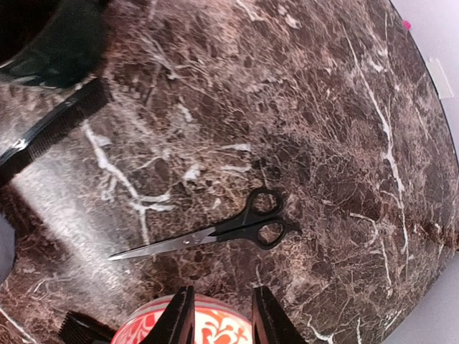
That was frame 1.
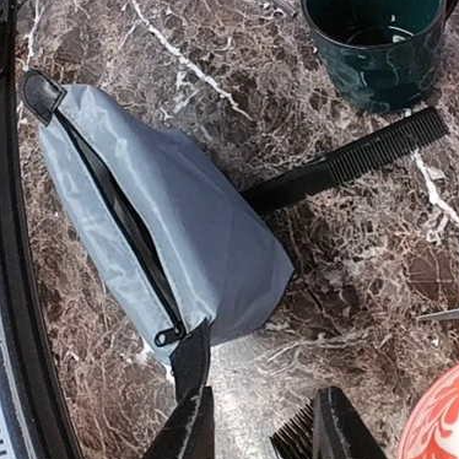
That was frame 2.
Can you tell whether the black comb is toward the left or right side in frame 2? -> right
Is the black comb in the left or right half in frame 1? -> left
